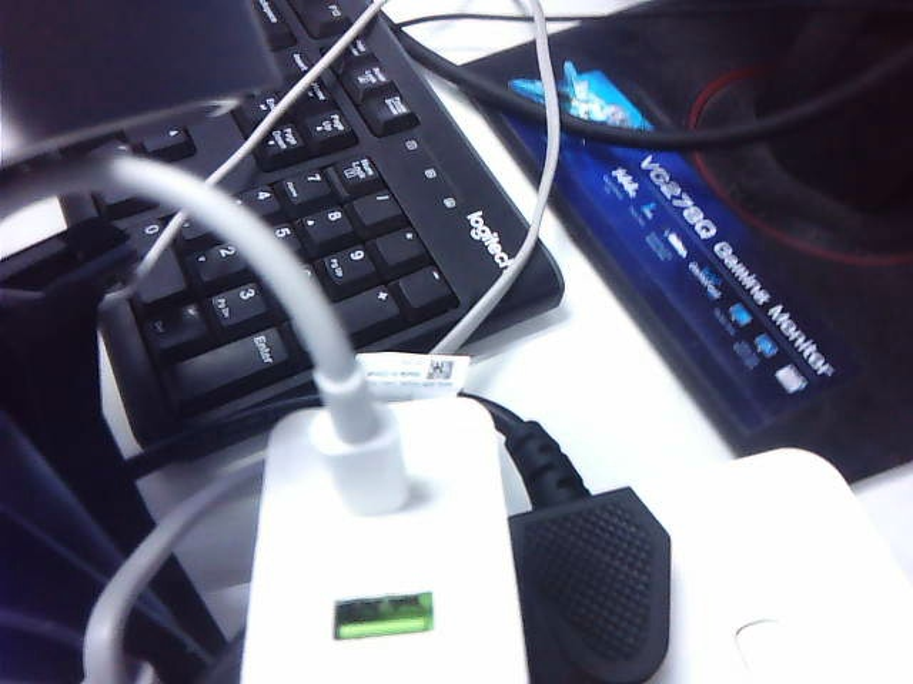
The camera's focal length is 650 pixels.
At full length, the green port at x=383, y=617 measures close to 1.3cm.
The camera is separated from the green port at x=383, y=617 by 8.5cm.
